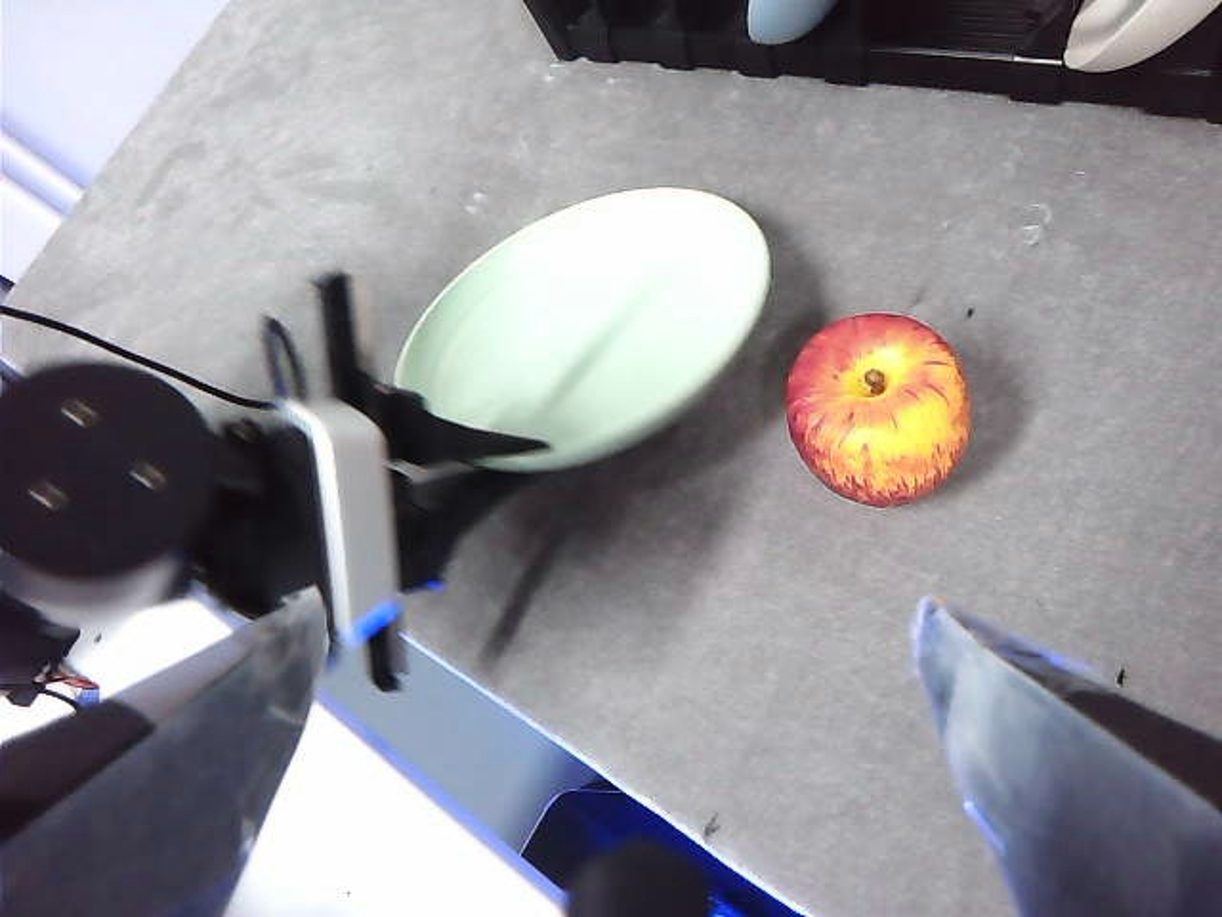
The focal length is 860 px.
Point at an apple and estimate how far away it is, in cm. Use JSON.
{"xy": [879, 405], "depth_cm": 31.9}
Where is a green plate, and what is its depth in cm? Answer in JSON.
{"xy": [594, 325], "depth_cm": 45.0}
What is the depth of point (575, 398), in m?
0.425
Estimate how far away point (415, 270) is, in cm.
55.5
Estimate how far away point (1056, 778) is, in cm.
9.9
